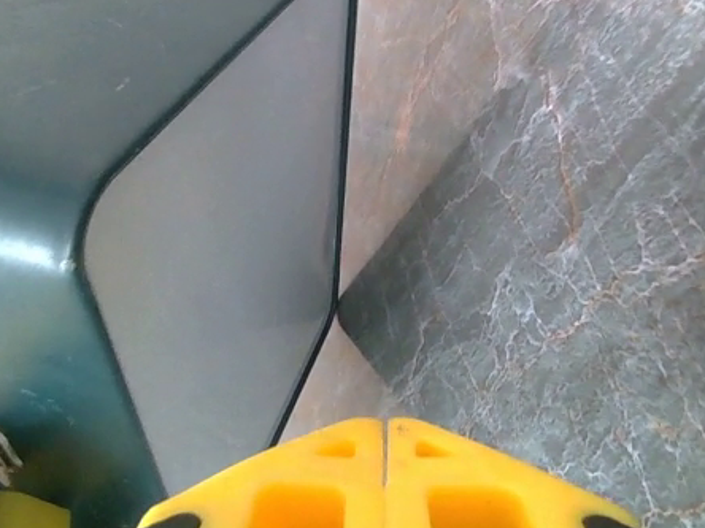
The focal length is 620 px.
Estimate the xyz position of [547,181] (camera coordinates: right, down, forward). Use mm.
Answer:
(46, -19, 143)

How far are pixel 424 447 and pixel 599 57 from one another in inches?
3.64

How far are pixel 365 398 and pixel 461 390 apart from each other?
0.07m

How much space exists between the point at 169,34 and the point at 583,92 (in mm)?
86

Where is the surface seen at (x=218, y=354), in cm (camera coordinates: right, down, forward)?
(-3.1, 2.0, 14.6)

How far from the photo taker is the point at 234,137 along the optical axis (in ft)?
0.39

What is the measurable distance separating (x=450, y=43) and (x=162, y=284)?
0.407 ft

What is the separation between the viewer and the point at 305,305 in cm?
21.6

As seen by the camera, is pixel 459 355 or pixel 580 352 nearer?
pixel 580 352

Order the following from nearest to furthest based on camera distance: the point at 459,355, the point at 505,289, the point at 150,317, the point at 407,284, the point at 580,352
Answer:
the point at 150,317 → the point at 580,352 → the point at 505,289 → the point at 459,355 → the point at 407,284

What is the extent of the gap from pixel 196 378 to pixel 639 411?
90mm

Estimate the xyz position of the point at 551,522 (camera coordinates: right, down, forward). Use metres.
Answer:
(0.021, 0.027, 0.065)

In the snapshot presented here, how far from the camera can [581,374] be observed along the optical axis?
131 millimetres

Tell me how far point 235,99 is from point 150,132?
2.5cm

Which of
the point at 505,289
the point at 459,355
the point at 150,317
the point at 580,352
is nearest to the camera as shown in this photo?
the point at 150,317

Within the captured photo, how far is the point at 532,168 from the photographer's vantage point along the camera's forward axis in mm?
148

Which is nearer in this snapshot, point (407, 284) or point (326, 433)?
point (326, 433)

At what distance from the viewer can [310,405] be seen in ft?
1.02

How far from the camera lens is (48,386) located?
114 millimetres

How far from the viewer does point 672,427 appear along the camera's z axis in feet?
0.35

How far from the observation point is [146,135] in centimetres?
9.2

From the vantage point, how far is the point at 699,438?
103 mm

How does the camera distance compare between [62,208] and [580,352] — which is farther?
[580,352]
